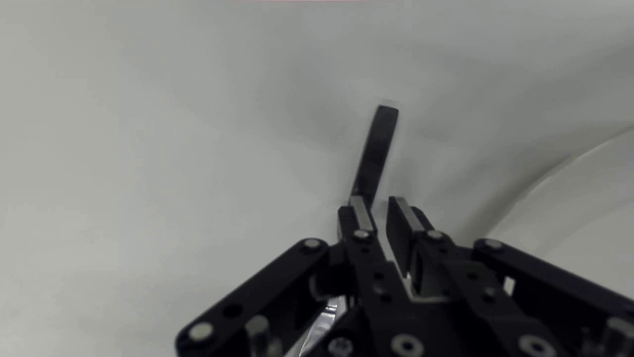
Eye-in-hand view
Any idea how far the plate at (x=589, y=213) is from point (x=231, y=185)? around 0.182 m
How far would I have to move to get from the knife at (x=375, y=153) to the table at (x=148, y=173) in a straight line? around 0.113 m
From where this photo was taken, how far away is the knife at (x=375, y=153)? around 0.166 m
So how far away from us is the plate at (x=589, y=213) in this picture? around 0.172 m
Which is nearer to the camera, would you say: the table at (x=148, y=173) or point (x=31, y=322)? the table at (x=148, y=173)
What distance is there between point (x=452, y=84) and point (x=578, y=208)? around 0.092 m
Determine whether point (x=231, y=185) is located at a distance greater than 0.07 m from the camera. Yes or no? yes
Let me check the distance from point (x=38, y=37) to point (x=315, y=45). around 0.122 m
